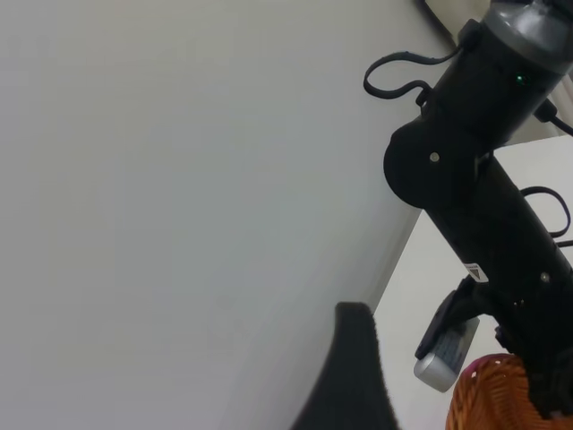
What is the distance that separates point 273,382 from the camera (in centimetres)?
79.5

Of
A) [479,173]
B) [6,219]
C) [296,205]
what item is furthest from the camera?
[296,205]

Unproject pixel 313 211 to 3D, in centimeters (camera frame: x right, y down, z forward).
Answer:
(3.3, -1.6, 85.4)

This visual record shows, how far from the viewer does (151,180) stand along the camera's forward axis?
65.6 centimetres

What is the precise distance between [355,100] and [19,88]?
53.9 cm

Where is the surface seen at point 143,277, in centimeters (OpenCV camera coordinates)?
(-17.5, 6.5, 64.9)

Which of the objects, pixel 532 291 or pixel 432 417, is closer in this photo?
pixel 532 291

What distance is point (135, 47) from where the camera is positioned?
2.111ft

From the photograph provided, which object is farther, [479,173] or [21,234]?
[21,234]

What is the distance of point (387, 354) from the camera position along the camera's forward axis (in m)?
0.769

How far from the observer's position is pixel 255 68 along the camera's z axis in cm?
77.5

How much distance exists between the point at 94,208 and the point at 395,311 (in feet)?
1.473

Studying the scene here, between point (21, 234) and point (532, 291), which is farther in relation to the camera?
point (21, 234)

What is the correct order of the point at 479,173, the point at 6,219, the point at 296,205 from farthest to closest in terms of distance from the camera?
1. the point at 296,205
2. the point at 6,219
3. the point at 479,173

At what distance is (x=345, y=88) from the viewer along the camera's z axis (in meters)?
0.911

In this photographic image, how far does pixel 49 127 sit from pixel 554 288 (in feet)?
1.625

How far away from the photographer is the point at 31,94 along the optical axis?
1.847 feet

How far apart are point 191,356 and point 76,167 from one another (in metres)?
0.269

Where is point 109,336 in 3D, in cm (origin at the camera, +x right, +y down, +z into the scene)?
(-20.6, 12.9, 62.1)

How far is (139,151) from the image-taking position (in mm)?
646

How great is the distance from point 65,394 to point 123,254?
6.25 inches

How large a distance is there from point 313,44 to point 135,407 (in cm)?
58.1

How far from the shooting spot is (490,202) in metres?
0.350
